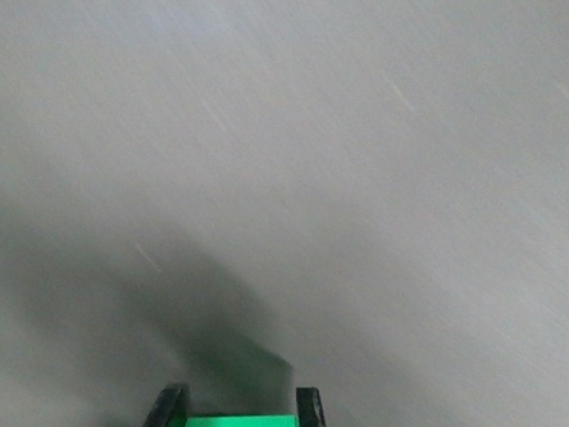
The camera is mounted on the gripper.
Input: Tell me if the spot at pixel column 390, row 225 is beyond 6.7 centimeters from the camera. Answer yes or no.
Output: Yes.
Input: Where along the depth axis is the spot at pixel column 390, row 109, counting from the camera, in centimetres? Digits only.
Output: 14.2
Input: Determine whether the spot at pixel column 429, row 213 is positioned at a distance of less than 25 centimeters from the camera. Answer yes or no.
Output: Yes.
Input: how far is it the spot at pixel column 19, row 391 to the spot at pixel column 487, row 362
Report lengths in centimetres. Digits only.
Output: 14.8
